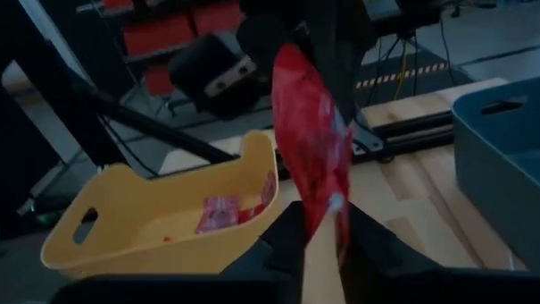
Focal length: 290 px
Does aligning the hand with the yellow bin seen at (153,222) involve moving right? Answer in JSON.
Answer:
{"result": false}
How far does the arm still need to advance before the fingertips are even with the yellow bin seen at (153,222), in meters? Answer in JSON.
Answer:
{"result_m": 0.322}
